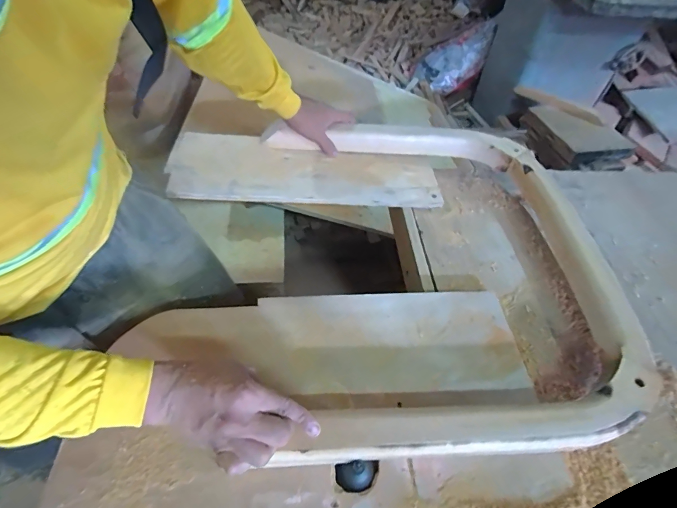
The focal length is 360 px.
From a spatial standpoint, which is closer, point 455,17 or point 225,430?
point 225,430

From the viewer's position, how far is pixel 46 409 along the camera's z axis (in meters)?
0.29

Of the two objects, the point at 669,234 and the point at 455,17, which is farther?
the point at 455,17

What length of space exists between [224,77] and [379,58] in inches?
77.77

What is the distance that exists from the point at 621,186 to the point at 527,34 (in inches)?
48.70

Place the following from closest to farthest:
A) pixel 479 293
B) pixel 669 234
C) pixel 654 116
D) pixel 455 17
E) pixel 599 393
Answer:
pixel 599 393, pixel 479 293, pixel 669 234, pixel 654 116, pixel 455 17

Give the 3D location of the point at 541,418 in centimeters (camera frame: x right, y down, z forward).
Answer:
(22.1, 17.8, 38.9)

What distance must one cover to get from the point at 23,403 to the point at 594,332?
0.64m

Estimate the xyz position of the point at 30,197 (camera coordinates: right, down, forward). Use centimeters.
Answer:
(-20.2, -3.7, 23.4)

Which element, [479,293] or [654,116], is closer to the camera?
[479,293]

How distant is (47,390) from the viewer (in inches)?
11.54

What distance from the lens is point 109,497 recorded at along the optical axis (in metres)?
0.35

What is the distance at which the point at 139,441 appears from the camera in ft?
1.26

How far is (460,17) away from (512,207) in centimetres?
230.5

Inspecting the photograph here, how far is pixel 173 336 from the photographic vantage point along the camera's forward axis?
0.46 m

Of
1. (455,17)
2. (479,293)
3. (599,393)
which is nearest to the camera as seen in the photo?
(599,393)

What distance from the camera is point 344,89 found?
1.47 m

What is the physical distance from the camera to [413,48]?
221.6cm

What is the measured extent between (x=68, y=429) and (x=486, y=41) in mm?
2308

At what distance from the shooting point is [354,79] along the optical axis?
155.6 centimetres

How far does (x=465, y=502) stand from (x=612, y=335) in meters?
0.28

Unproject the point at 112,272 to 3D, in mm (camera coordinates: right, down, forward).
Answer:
(-290, 24, 458)

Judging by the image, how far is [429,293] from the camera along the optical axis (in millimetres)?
535
